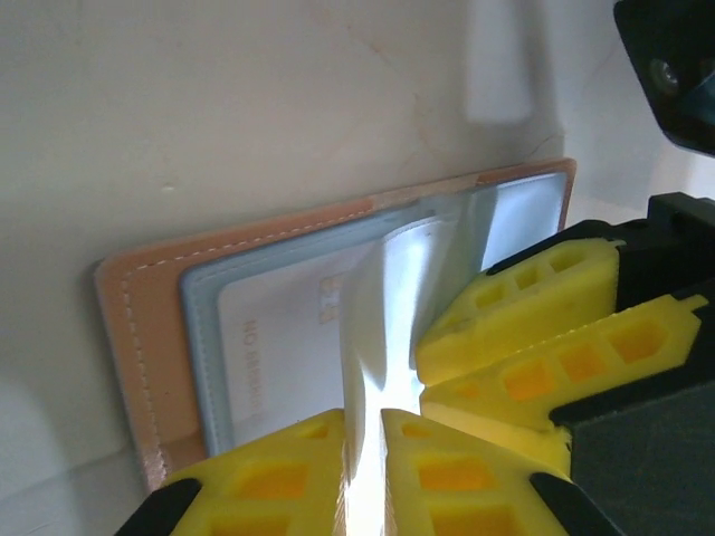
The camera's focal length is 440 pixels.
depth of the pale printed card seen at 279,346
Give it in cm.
about 9.8 centimetres
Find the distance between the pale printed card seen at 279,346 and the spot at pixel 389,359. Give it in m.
about 0.040 metres
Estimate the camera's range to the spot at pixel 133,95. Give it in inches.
about 2.7 inches
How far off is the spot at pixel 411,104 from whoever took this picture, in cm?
about 10.5 centimetres
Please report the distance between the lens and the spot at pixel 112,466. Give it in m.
about 0.087 metres
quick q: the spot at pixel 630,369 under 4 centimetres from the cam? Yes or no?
no
